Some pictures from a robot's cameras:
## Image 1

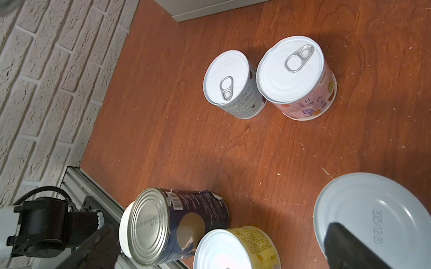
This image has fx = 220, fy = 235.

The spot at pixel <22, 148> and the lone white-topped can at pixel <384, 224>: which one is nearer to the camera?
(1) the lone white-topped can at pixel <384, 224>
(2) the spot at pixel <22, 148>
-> 1
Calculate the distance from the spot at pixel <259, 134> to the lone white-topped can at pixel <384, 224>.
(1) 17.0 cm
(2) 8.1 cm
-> 1
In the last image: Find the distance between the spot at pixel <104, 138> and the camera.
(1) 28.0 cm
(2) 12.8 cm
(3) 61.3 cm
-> 3
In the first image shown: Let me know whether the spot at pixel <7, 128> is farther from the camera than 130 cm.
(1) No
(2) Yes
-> 1
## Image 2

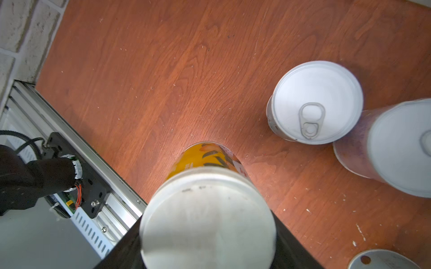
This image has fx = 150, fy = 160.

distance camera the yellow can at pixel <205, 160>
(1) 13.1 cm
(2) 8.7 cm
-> 2
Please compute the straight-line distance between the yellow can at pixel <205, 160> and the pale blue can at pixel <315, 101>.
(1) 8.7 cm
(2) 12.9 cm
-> 2
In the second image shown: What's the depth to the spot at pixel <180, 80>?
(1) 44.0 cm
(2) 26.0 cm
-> 2
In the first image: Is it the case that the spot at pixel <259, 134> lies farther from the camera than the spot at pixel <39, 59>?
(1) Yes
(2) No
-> 2
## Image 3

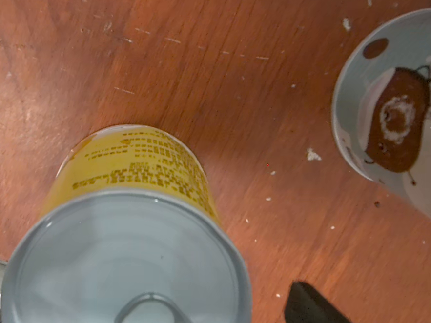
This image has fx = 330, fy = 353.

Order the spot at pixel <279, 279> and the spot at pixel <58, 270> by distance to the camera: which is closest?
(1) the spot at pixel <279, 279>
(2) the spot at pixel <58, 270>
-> 2
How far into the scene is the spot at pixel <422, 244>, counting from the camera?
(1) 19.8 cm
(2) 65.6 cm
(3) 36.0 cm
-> 1
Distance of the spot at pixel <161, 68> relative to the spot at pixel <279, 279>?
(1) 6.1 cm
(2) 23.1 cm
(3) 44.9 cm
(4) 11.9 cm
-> 4
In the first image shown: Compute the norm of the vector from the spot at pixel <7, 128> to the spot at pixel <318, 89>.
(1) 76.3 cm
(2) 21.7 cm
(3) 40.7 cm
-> 1
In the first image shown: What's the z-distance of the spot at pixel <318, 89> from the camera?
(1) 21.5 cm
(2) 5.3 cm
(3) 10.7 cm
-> 1
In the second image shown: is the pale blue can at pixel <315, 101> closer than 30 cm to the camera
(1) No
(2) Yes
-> 2
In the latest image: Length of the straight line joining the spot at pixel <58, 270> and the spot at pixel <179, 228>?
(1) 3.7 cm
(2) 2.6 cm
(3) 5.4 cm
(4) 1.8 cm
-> 1
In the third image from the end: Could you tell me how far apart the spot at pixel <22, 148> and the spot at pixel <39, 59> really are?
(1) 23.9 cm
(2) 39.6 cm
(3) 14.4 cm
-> 1
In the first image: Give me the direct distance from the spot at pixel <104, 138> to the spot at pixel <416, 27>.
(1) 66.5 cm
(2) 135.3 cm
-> 1
